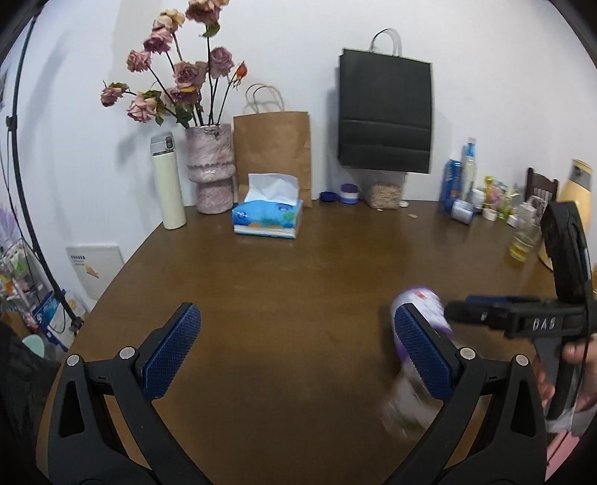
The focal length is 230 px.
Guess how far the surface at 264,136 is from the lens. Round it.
roughly 56 cm
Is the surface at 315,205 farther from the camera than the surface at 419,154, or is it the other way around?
the surface at 315,205
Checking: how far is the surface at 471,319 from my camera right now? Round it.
roughly 13 cm
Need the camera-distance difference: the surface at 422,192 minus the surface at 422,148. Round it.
roughly 22 cm
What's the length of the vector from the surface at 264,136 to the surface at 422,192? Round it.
roughly 57 cm
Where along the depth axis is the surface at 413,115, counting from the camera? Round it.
roughly 47 cm
